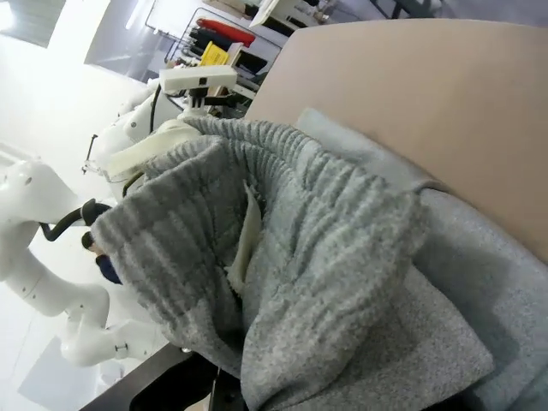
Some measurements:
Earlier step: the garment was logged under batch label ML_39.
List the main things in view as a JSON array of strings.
["garment with elastic waistband", "robot arm", "table", "cable"]

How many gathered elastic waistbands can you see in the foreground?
There is one gathered elastic waistband.

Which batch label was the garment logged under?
The garment was logged under batch label ML_39.

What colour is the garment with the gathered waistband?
The garment is grey.

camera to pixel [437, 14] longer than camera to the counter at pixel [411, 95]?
yes

